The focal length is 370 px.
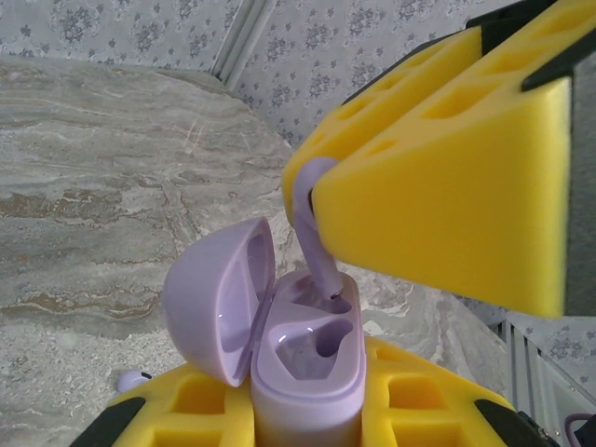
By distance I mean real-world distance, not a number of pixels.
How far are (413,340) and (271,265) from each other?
0.41 metres

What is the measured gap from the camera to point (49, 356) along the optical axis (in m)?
0.23

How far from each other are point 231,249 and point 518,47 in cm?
6.2

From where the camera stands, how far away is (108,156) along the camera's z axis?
0.39 meters

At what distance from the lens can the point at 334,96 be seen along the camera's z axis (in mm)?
685

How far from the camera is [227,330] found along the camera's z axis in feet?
0.22

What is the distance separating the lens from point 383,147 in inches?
2.47

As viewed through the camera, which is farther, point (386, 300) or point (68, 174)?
point (386, 300)

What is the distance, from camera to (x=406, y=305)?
503mm

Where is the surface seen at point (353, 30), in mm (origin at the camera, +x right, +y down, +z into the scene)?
(89, -340, 637)

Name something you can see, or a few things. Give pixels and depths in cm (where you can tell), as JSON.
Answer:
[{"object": "small purple earbud", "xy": [133, 379]}, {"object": "purple charging case", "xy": [307, 391], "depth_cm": 5.7}]

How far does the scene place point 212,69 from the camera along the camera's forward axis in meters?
0.75

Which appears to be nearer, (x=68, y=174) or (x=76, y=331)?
(x=76, y=331)

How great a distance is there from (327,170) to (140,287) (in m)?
0.27

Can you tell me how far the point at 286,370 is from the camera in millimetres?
62

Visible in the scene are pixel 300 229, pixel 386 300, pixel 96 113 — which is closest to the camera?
pixel 300 229

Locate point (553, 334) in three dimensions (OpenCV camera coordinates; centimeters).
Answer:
(43.5, 19.2, 62.6)

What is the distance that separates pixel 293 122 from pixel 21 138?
0.49m
